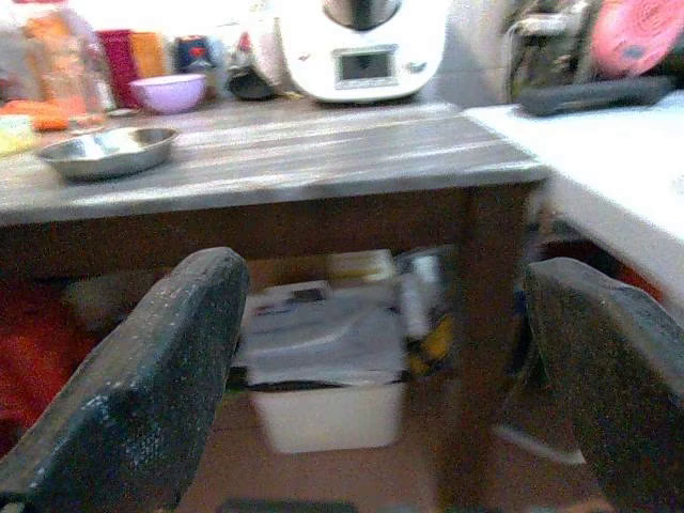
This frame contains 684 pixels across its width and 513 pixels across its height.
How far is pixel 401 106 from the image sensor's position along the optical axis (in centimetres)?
75.1

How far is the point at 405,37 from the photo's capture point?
771 millimetres

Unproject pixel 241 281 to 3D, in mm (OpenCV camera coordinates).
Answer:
(-23, 7, 98)

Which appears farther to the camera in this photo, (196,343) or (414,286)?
(414,286)

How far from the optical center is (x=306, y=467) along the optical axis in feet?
3.096

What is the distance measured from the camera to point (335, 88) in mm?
760

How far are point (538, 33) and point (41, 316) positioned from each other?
3.371ft

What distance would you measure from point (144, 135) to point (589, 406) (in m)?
0.610

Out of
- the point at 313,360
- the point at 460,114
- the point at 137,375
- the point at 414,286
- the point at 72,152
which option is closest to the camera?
the point at 137,375

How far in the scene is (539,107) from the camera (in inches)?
24.66

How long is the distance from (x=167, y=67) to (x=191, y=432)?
3.470 ft

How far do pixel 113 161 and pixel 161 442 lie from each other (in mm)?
474

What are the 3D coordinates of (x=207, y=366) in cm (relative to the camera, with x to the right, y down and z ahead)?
(-2.4, 2.1, 7.8)

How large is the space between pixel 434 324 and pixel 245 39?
0.761 meters

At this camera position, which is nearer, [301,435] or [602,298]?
[602,298]

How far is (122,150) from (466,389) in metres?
0.563

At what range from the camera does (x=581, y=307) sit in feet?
0.261

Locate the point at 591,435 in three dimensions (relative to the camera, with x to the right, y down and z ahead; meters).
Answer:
(0.044, 0.033, 0.077)

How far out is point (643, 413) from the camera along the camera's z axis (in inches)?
2.52

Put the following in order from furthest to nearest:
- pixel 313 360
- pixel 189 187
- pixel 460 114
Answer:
pixel 313 360, pixel 460 114, pixel 189 187

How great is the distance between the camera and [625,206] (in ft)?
1.092

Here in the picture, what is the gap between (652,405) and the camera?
0.062m

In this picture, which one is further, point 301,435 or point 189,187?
point 301,435
